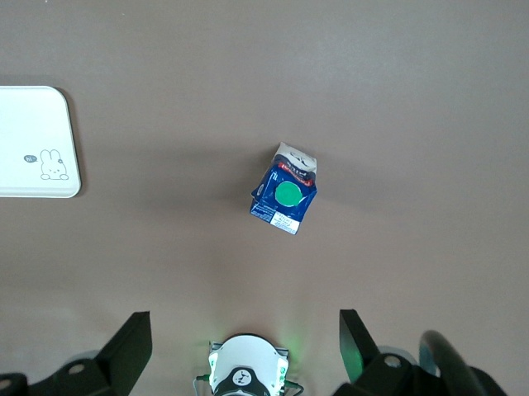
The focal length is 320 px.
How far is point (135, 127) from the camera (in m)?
0.62
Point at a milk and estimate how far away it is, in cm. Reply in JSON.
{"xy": [284, 198], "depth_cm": 42.5}
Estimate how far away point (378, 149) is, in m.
0.60
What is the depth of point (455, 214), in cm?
62.3
